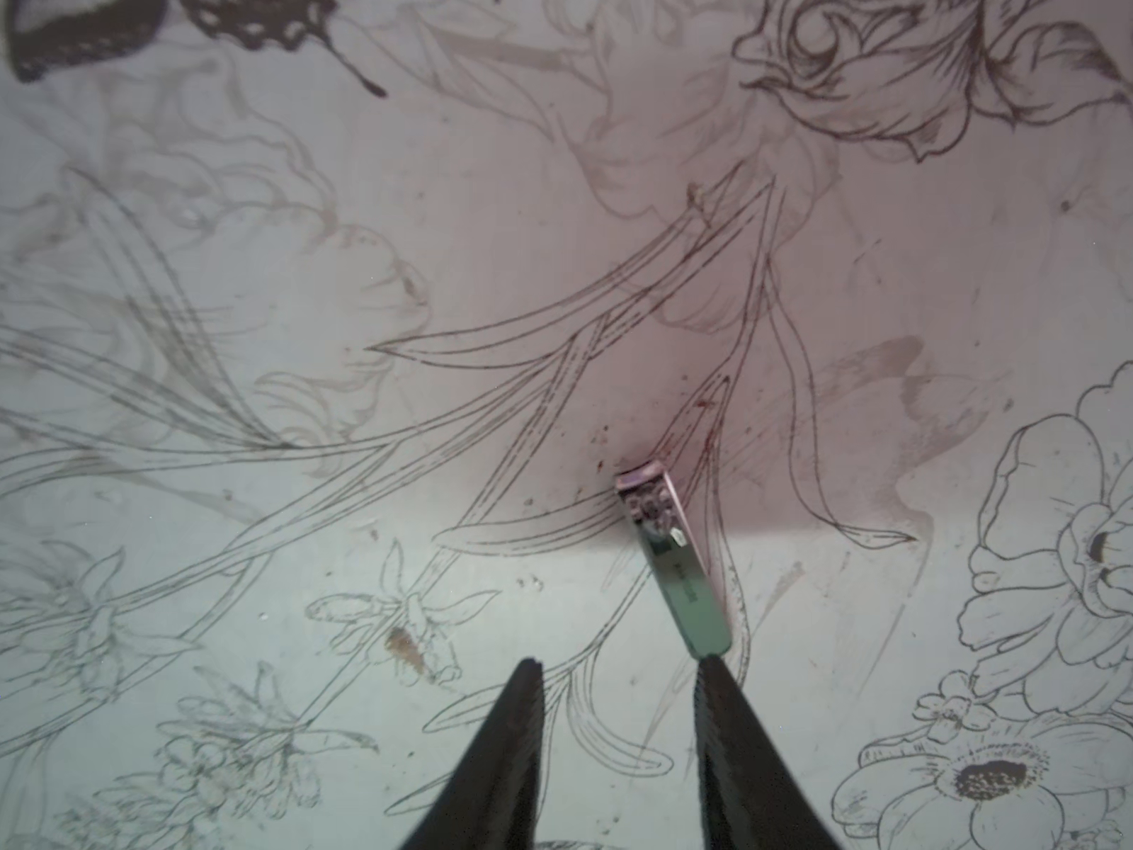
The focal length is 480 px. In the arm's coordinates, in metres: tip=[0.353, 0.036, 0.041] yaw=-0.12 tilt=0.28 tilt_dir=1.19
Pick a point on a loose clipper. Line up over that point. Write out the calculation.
Loose clipper: at (666, 558)
Where the gripper would land: (615, 599)
Gap right in the image: about 0.013 m
Gap up in the image: about 0.013 m
Image right, in the arm's axes = (cos(yaw), sin(yaw)) = (cos(-0.12), sin(-0.12)) = (0.993, -0.120)
Image up, in the arm's axes = (-sin(yaw), cos(yaw)) = (0.120, 0.993)
Move = gap right * image right + gap up * image up = 0.013 * (0.993, -0.120) + 0.013 * (0.120, 0.993) = (0.014, 0.011) m
Goal = tip + move = (0.353, 0.036) + (0.014, 0.011) = (0.367, 0.047) m
Length of the move = sqrt(0.014^2 + 0.011^2) = 0.018 m
Lined up before the move (within 0.02 m)? 0.018 < 0.02, so yes
